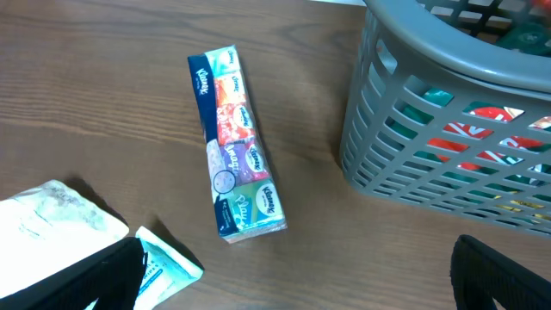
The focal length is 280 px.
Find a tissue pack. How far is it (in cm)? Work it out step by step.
Position in the image: (245, 198)
Edges: (206, 150), (258, 136)
Size in pixels = √((258 − 206)² + (150 − 136)²) = 54 px
Actual size ≈ 6.4 cm
Depth = focal length × actual size ÷ size in pixels = 280 × 6.4 ÷ 54 = 33.2 cm
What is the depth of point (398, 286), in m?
0.326
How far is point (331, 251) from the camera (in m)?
0.342
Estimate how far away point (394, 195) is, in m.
0.347
